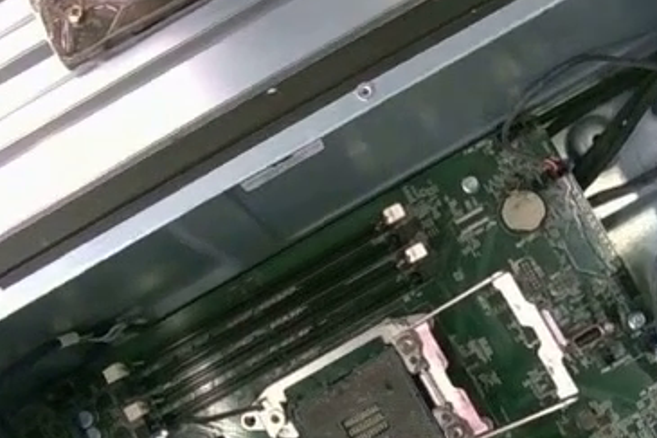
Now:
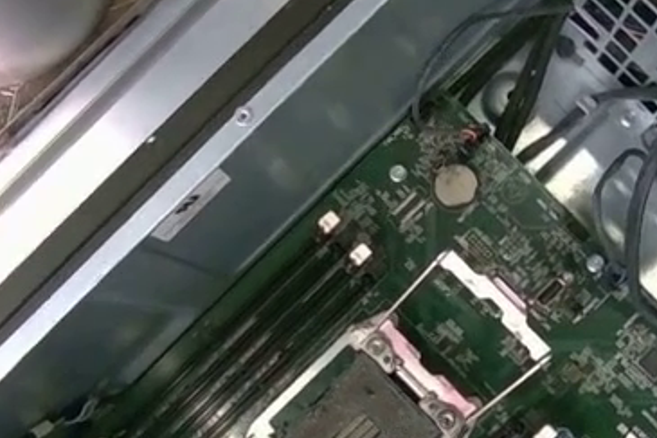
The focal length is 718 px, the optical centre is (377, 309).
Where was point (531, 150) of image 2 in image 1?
[602, 196]
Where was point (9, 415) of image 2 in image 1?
[43, 318]
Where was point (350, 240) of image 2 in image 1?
[408, 236]
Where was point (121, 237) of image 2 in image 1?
[218, 175]
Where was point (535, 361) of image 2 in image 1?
[560, 399]
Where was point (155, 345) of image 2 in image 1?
[194, 287]
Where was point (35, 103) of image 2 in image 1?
[136, 24]
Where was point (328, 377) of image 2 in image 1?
[352, 362]
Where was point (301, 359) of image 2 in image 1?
[330, 339]
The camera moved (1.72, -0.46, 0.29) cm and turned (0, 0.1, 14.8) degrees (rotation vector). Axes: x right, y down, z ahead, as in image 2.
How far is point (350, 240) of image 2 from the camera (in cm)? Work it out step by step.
Same point in image 1: (408, 236)
Lens distortion: small
Corrected for the turn = (408, 236) rotated by (0, -0.1, -14.8) degrees = (387, 231)
Parallax in x = 387 − 350 = 37 px
Pixels from centre = 387 − 377 = 10 px
Depth = (focal length × move right − pixels from centre × move ahead) / parallax = (718 × 1.72 − 10 × 0.29) / 37 = (1234.96 − 2.9) / 37 = 1232.06 / 37 = 33.3 cm
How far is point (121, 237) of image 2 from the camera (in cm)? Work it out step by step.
Same point in image 1: (218, 175)
Lens distortion: small
Corrected for the turn = (218, 175) rotated by (0, -0.1, -14.8) degrees = (188, 220)
Parallax in x = 188 − 121 = 67 px
Pixels from centre = 188 − 377 = -189 px
Depth = (focal length × move right − pixels from centre × move ahead) / parallax = (718 × 1.72 − (-189) × 0.29) / 67 = (1234.96 − (-54.81)) / 67 = 1289.77 / 67 = 19.3 cm
